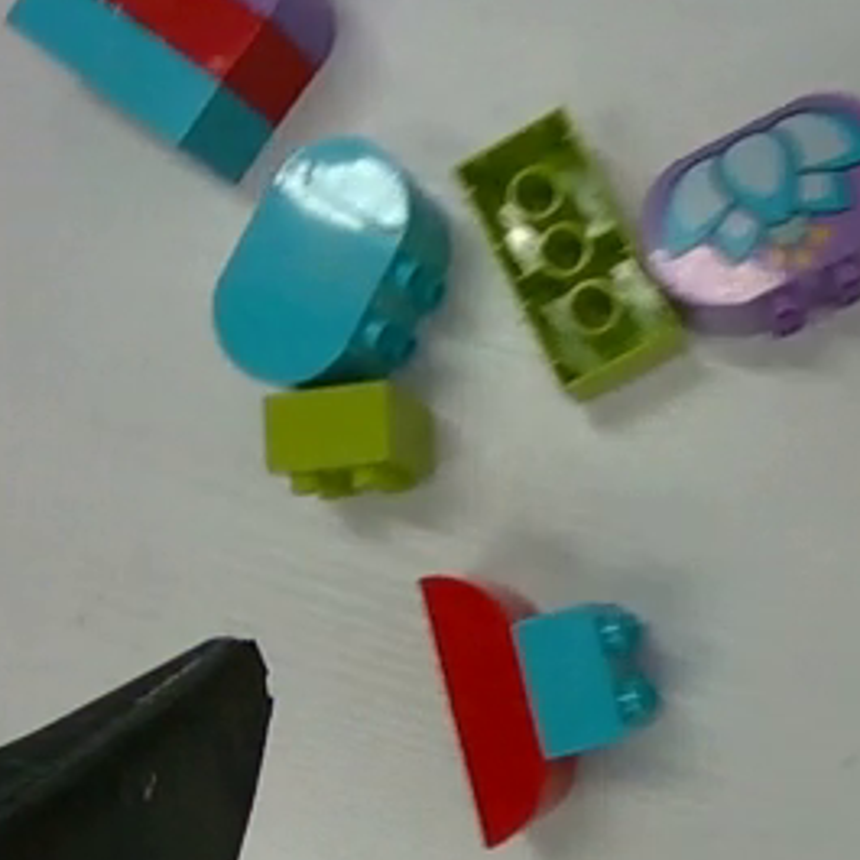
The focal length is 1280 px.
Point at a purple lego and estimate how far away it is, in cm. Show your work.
Pixel: (777, 222)
Endpoints: (737, 130), (826, 307)
Size in the image = √((826 - 737)² + (307 - 130)²) = 198 px
Actual size ≈ 4.5 cm
Depth = focal length × actual size / size in the image = 1280 × 4.5 / 198 = 29.1 cm
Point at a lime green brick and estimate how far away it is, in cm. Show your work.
Pixel: (345, 439)
Endpoints: (269, 448), (433, 432)
Size in the image = √((433 - 269)² + (448 - 432)²) = 165 px
Actual size ≈ 4.1 cm
Depth = focal length × actual size / size in the image = 1280 × 4.1 / 165 = 31.8 cm
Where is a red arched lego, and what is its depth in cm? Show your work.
Pixel: (517, 780)
Endpoints: (472, 585), (533, 818)
Size in the image = √((533 - 472)² + (818 - 585)²) = 241 px
Actual size ≈ 5.4 cm
Depth = focal length × actual size / size in the image = 1280 × 5.4 / 241 = 28.7 cm
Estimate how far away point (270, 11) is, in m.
0.314
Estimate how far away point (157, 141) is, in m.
0.350
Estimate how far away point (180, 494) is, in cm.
33.9
